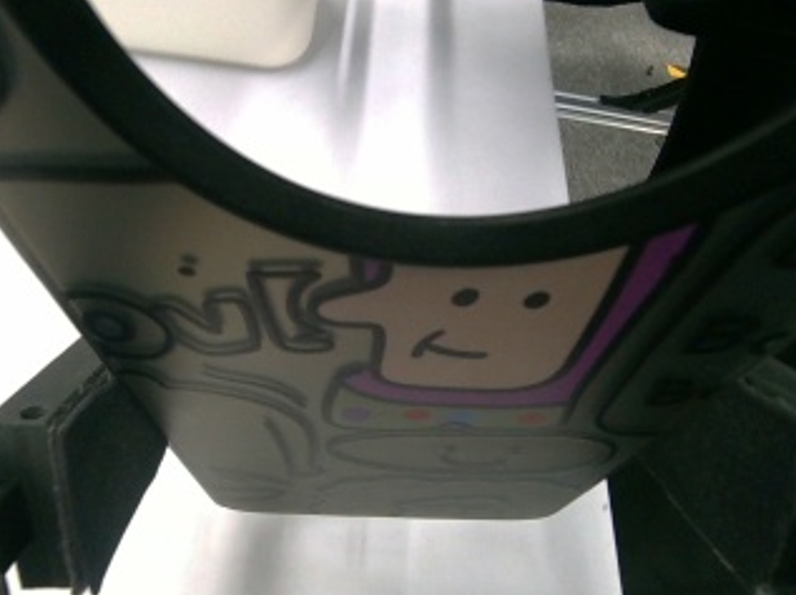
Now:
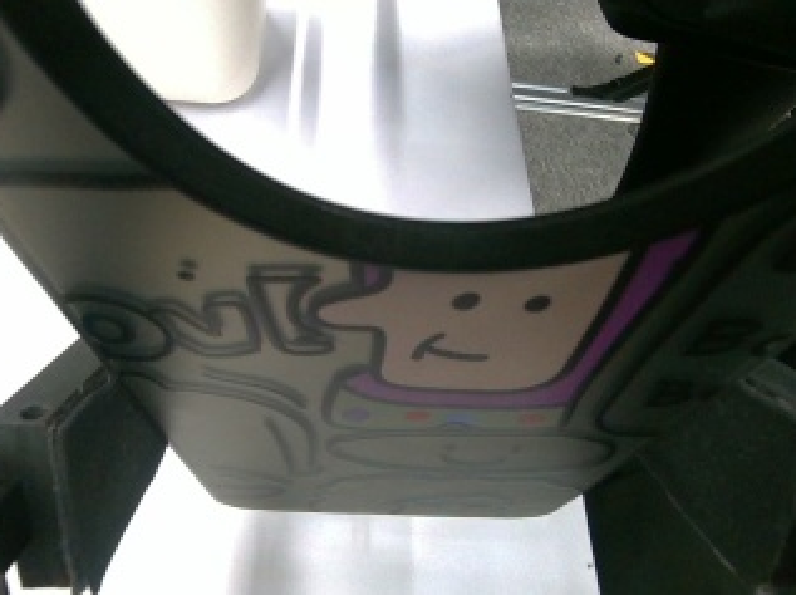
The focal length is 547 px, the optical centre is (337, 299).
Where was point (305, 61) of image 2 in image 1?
[354, 29]
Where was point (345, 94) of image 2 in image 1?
[392, 67]
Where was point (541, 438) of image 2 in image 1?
on the gripper
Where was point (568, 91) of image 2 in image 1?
[597, 100]
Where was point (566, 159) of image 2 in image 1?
[591, 167]
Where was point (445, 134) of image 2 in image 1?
[488, 110]
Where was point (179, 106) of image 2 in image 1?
[234, 68]
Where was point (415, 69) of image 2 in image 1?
[461, 47]
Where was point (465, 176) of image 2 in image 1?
[505, 151]
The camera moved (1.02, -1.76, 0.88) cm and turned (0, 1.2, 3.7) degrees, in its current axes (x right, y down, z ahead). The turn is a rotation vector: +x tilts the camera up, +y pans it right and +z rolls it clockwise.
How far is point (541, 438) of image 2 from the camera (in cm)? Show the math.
Match in image 1: it moves with the camera, so can't triangulate
Depth ≈ 7.8 cm
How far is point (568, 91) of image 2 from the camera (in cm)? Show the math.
Match in image 1: (597, 100)
Lens distortion: small
With the camera's turn undone = (597, 100) rotated by (0, -1.2, -3.7) degrees = (570, 86)
Parallax in y = 86 - 91 = -5 px, too small to triangulate
Depth ≈ 127.0 cm
